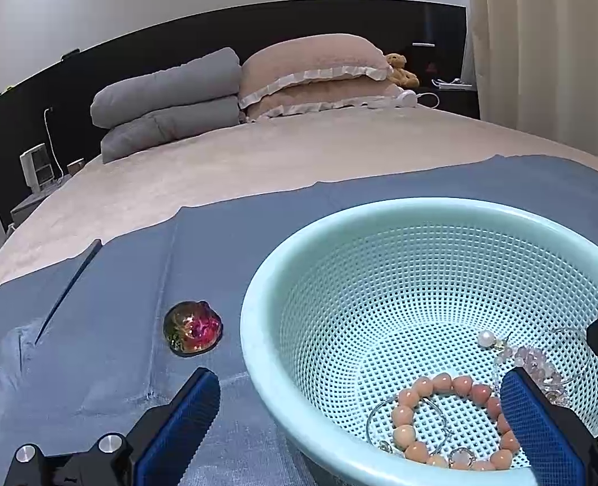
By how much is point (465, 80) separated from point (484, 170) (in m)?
1.599

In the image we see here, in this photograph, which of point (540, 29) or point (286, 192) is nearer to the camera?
point (286, 192)

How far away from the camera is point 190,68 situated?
122.2cm

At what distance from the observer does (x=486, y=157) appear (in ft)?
1.871

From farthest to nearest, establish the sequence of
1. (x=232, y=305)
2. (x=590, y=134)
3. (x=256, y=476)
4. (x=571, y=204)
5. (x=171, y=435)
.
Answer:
(x=590, y=134) → (x=571, y=204) → (x=232, y=305) → (x=256, y=476) → (x=171, y=435)

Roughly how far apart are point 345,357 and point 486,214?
0.134m

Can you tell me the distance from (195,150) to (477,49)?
1415 millimetres

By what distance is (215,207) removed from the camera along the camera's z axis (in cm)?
46.0

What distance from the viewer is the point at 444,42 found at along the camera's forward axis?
5.452 ft

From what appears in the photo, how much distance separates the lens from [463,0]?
5.188ft

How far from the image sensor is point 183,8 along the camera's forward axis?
1385mm

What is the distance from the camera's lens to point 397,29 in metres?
1.602

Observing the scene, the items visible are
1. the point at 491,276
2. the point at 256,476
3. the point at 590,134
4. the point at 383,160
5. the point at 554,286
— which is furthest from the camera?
the point at 590,134

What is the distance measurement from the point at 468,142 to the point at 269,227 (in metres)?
0.535

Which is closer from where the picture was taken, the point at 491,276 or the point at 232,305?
the point at 491,276

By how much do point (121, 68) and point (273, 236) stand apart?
1.625m

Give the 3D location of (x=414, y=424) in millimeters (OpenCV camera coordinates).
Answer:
(59, 96, 161)

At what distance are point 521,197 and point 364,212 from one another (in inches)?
12.00

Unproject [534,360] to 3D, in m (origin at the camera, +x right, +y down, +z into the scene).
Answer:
(0.143, 0.071, 0.170)

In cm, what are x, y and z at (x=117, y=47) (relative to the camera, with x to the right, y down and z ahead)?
(-94.4, -97.4, 137.6)

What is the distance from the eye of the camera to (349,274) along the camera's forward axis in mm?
217

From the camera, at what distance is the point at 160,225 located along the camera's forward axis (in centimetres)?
45.9

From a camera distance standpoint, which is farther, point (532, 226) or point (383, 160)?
point (383, 160)
